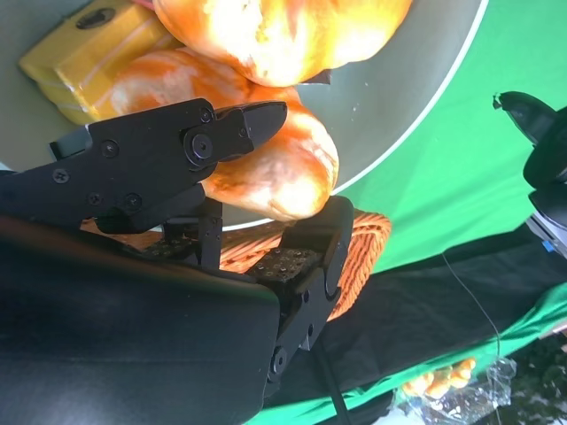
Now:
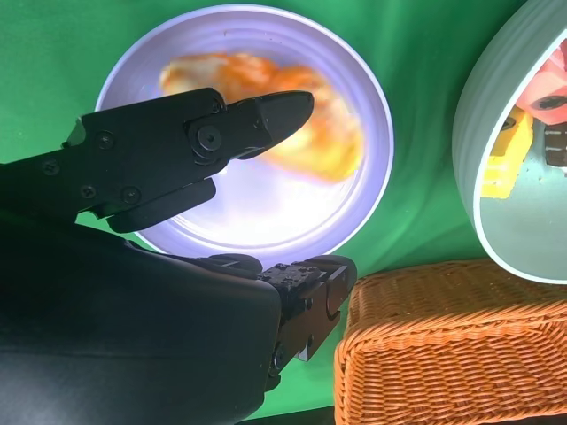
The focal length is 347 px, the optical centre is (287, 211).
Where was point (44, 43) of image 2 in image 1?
out of view
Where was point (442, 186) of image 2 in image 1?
hidden
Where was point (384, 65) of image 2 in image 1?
out of view
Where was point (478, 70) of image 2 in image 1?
out of view
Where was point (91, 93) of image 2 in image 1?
out of view
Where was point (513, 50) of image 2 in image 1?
out of view
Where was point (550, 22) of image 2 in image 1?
out of view
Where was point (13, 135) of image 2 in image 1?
out of view
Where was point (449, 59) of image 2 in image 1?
out of view
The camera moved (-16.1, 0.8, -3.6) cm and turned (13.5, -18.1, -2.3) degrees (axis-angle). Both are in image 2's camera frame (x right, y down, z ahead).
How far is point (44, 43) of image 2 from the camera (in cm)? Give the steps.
Match in image 1: out of view, so can't triangulate
Estimated depth ≈ 20.1 cm
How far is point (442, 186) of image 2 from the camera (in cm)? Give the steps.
Match in image 1: hidden, so can't triangulate
Estimated depth ≈ 28.0 cm
